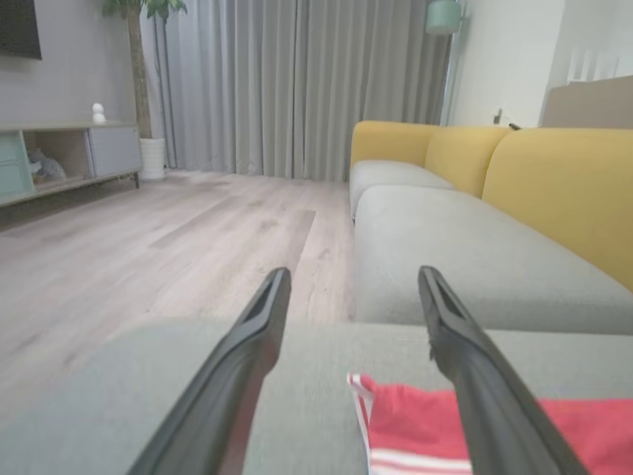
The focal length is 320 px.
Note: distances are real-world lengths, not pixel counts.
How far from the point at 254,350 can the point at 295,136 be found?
11.981 feet

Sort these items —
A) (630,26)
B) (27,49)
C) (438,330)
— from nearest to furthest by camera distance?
(438,330) → (630,26) → (27,49)

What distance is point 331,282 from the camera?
131.3 cm

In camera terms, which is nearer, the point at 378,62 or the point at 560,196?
the point at 560,196

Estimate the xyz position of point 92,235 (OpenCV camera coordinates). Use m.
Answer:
(-1.100, -0.006, 1.689)

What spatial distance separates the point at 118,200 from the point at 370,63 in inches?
102.19

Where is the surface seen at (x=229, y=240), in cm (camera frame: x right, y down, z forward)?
(-44.6, 1.7, 172.1)

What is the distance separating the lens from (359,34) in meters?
3.20

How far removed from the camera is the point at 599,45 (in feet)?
4.68

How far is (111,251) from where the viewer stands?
1.51 m

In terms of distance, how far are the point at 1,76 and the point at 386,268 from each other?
8.155 feet

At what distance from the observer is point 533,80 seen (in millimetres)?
1639

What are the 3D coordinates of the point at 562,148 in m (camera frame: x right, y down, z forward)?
(0.798, -0.293, 0.964)

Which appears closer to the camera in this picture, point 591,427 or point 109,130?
point 591,427

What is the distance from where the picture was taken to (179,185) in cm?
297.2

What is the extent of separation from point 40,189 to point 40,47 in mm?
1003

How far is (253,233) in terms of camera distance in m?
1.84

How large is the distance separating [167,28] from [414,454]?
412.2 centimetres

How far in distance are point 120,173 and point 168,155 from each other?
51.31 inches

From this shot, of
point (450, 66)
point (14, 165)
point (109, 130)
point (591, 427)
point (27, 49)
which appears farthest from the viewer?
point (450, 66)

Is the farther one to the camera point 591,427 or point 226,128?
point 226,128

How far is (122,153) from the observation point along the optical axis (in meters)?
2.48

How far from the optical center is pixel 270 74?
11.099ft
